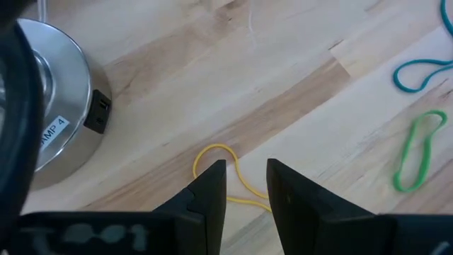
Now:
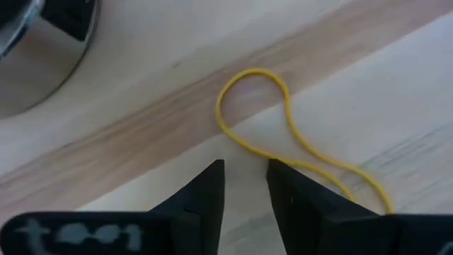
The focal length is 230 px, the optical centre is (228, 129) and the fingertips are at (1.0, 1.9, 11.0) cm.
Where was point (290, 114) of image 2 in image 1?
[238, 170]
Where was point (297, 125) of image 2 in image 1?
[244, 176]
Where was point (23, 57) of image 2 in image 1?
[69, 149]
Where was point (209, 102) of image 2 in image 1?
[188, 167]
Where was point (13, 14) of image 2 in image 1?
[68, 123]
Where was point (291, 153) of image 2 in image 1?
[243, 195]
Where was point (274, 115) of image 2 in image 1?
[230, 172]
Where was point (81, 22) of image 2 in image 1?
[102, 122]
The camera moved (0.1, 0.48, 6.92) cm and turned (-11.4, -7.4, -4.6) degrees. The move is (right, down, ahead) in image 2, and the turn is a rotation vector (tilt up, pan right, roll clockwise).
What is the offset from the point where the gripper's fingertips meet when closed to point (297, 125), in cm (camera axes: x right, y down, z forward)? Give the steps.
In image 1: (244, 176)
Lens distortion: small
With the camera's turn undone = (244, 176) rotated by (11.4, 7.4, 4.6) degrees = (272, 132)
Disparity in x = 272 - 297 = -25 px
Pixels from centre = 272 - 228 = 44 px
Depth = (focal length * move right - pixels from centre * move ahead) / disparity = (230 * 0.1 - 44 * 6.92) / (-25) = (23 - 304.48) / (-25) = -281.48 / (-25) = 11.3 cm
Right of the camera = (x - centre x) * depth / focal length = (297 - 228) * 11.3 / 230 = 3.4 cm
Down from the camera = (y - centre y) * depth / focal length = (125 - 129) * 11.3 / 230 = -0.2 cm
From the fingertips = (right, down, depth) - fingertips = (3.4, -0.2, 11.3) - (1.0, 1.9, 11.0) = (2.4, -2.1, 0.3) cm
If I closed now, would that point be between the fingertips? no
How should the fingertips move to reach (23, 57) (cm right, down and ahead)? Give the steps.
In image 1: (69, 149)
Lens distortion: small
With the camera's turn undone = (69, 149) rotated by (11.4, 7.4, 4.6) degrees = (109, 92)
Disparity in x = 109 - 23 = 86 px
Pixels from centre = 109 - 228 = -119 px
Depth = (focal length * move right - pixels from centre * move ahead) / disparity = (230 * 0.1 - (-119) * 6.92) / 86 = (23 - (-823.48)) / 86 = 846.48 / 86 = 9.8 cm
Right of the camera ~ -8.9 cm
Down from the camera ~ -3.2 cm
From the fingertips = (right, down, depth) - fingertips = (-8.9, -3.2, 9.8) - (1.0, 1.9, 11.0) = (-9.9, -5.1, -1.2) cm
If I closed now, would that point be between the fingertips? no
